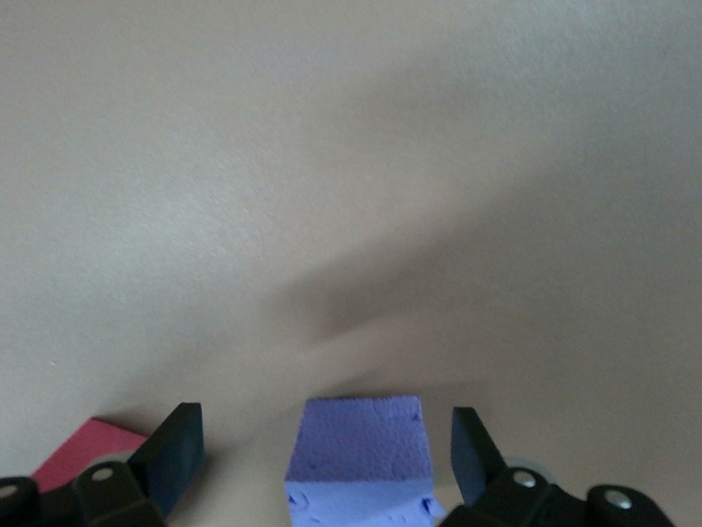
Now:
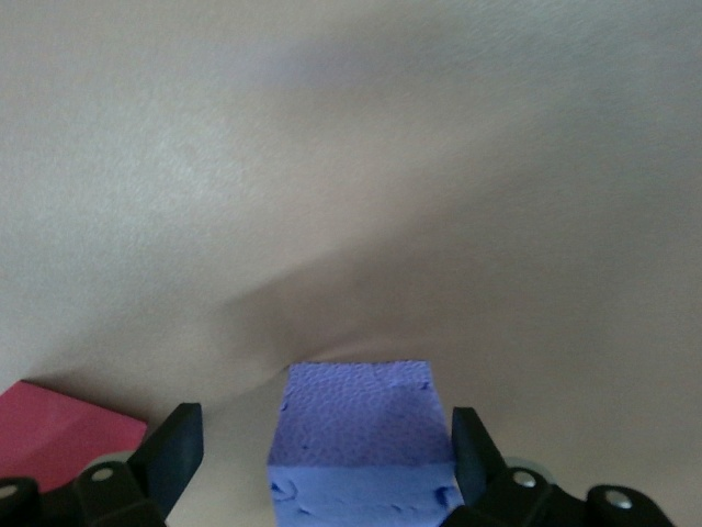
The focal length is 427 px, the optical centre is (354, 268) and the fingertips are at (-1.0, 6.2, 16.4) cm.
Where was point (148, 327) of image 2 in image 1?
[192, 369]
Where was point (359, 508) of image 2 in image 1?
[358, 517]
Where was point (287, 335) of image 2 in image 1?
[303, 374]
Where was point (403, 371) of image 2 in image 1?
[397, 405]
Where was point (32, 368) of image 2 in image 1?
[100, 407]
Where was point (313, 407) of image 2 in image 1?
[321, 435]
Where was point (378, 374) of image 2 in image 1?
[377, 408]
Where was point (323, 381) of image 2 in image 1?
[331, 414]
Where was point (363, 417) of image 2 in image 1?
[361, 442]
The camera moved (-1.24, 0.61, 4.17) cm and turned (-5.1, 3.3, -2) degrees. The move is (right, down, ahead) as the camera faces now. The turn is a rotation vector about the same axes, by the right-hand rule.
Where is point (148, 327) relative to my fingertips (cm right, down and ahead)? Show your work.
Match in image 1: (192, 369)
Lens distortion: small
With the camera's turn undone = (192, 369) rotated by (5.1, -3.3, 2) degrees = (163, 325)
Disparity in x = 163 - 148 = 15 px
Pixels from centre = 163 - 354 = -191 px
Depth = (focal length × move right - pixels from centre × move ahead) / disparity = (427 × (-1.24) - (-191) × 4.17) / 15 = (-529.48 - (-796.47)) / 15 = 266.99 / 15 = 17.8 cm
Right of the camera = (x - centre x) × depth / focal length = (148 - 354) × 17.8 / 427 = -8.6 cm
Down from the camera = (y - centre y) × depth / focal length = (327 - 268) × 17.8 / 427 = 2.5 cm
Offset = (right, down, depth) - fingertips = (-8.6, 2.5, 17.8) - (-1.0, 6.2, 16.4) = (-7.6, -3.7, 1.4) cm
Is that point where the fingertips would close? no
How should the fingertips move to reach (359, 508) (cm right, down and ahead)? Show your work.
Match in image 1: (358, 517)
Lens distortion: small
With the camera's turn undone = (358, 517) rotated by (5.1, -3.3, 2) degrees = (326, 468)
Disparity in y = 468 - 508 = -40 px
Pixels from centre = 468 - 268 = 200 px
Depth = (focal length × move down - pixels from centre × move ahead) / disparity = (427 × 0.61 - 200 × 4.17) / (-40) = (260.47 - 834) / (-40) = -573.53 / (-40) = 14.3 cm
Right of the camera = (x - centre x) × depth / focal length = (359 - 354) × 14.3 / 427 = 0.2 cm
Down from the camera = (y - centre y) × depth / focal length = (508 - 268) × 14.3 / 427 = 8.0 cm
Offset = (right, down, depth) - fingertips = (0.2, 8.0, 14.3) - (-1.0, 6.2, 16.4) = (1.2, 1.8, -2.1) cm
Is that point where the fingertips would close? maybe
